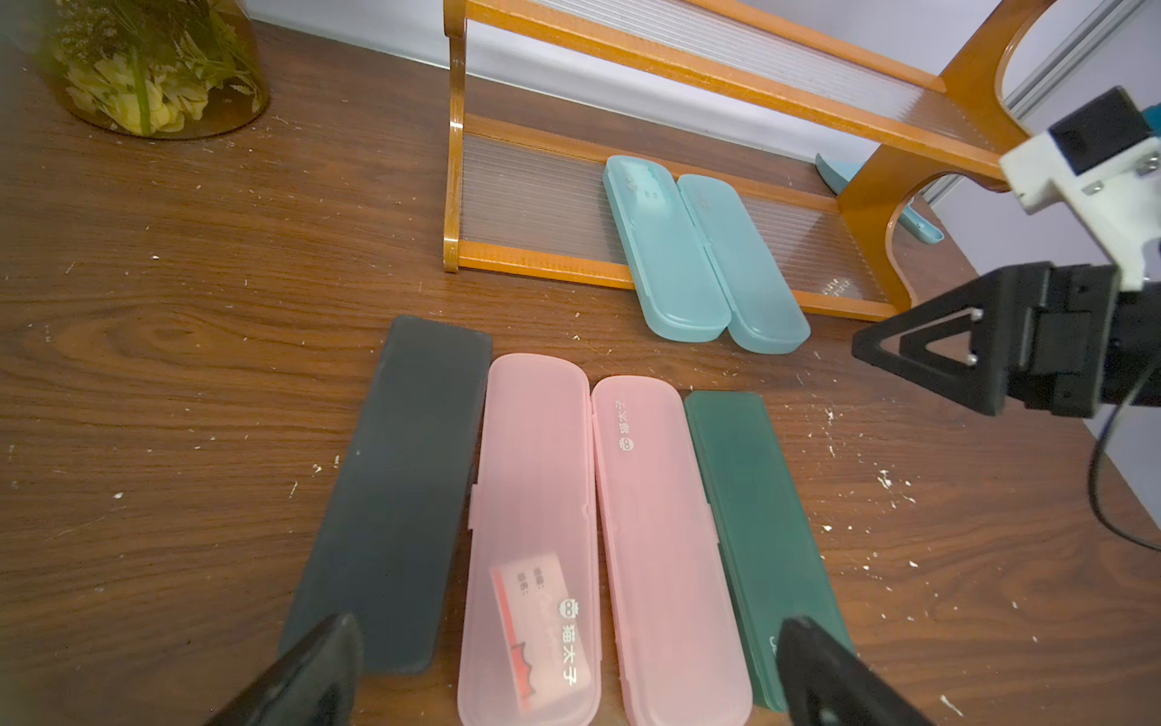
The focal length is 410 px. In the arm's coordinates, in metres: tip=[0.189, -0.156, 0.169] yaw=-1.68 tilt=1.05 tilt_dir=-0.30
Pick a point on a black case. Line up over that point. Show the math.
Black case: at (401, 478)
Where the gripper would land: (497, 640)
Error right in the picture ≈ -0.060 m
Error up in the picture ≈ 0.072 m
Picture right, in the arm's axes = (cos(yaw), sin(yaw)) = (cos(-1.68), sin(-1.68)) = (-0.109, -0.994)
Picture up, in the arm's axes = (-sin(yaw), cos(yaw)) = (0.994, -0.109)
Move = error right · picture right + error up · picture up = -0.060 · (-0.109, -0.994) + 0.072 · (0.994, -0.109) = (0.078, 0.052) m
Target = tip + move = (0.189, -0.156) + (0.078, 0.052) = (0.267, -0.104) m
Distance to move = √(0.078² + 0.052²) = 0.094 m
Lined up to begin with (within 0.02 m)? 0.094 ≥ 0.02, so no
